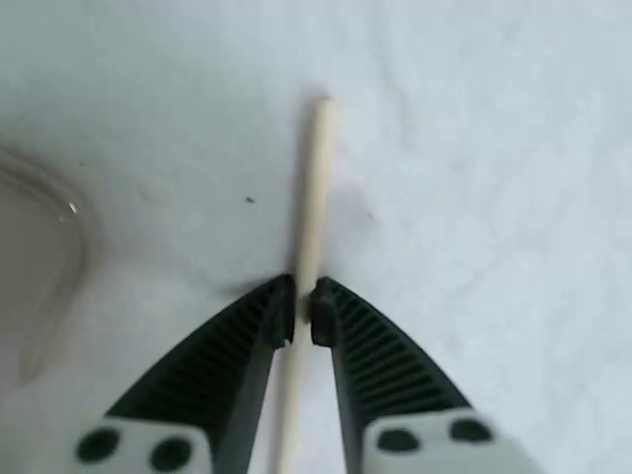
(1) i need the depth for point (69, 354)
Measure in meters.
Solution: About 0.145 m
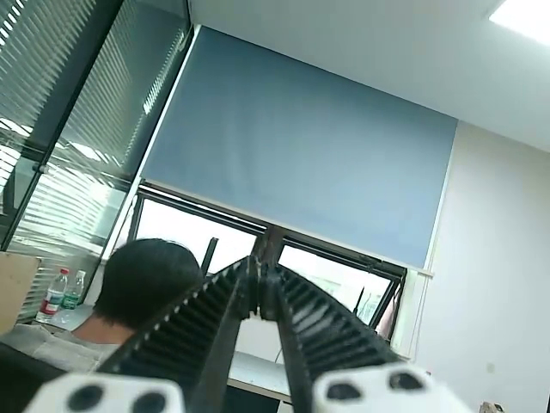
(2) i need the depth for point (338, 17)
Measure in meters.
Solution: About 1.721 m
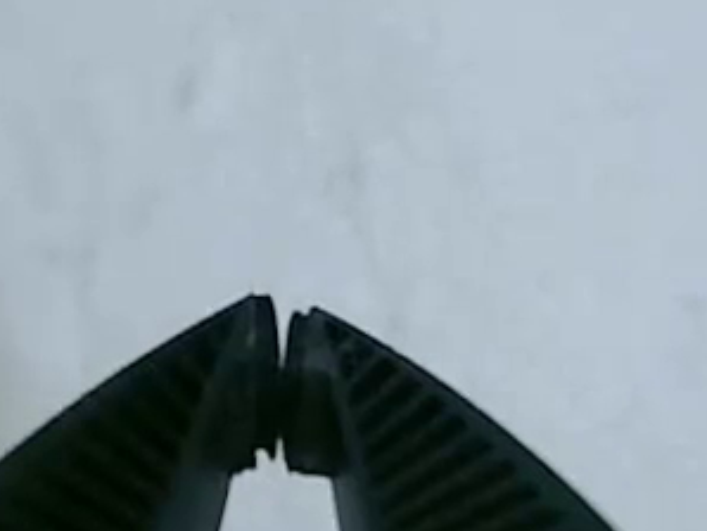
(3) i need the depth for point (188, 183)
Measure in meters.
Solution: About 0.242 m
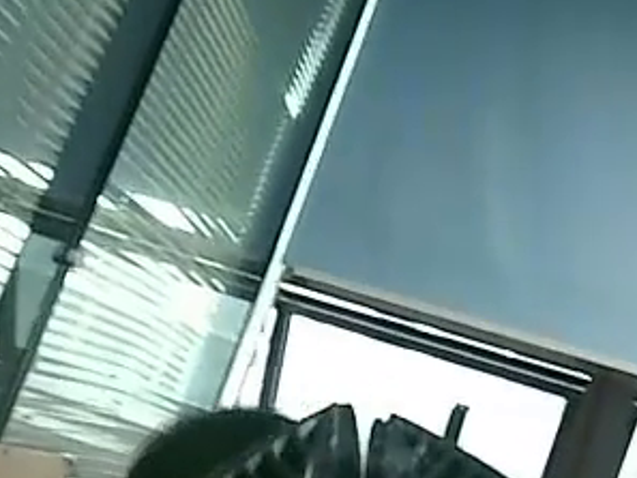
(4) i need the depth for point (18, 236)
Measure in meters.
Solution: About 1.360 m
